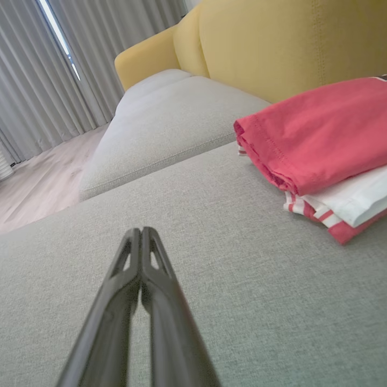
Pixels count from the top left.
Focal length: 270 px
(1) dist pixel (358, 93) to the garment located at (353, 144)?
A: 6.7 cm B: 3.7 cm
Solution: A: 6.7 cm
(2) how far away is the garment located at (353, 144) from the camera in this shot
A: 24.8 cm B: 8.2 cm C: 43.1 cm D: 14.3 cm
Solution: A: 24.8 cm
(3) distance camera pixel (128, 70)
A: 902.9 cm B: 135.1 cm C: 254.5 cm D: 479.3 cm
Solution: C: 254.5 cm
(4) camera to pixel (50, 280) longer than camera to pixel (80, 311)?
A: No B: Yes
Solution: B: Yes
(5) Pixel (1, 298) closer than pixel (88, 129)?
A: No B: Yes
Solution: B: Yes
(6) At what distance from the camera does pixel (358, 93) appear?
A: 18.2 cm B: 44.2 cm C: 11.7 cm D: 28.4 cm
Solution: D: 28.4 cm
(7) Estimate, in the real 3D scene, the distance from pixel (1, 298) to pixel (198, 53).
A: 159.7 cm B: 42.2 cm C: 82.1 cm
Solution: A: 159.7 cm
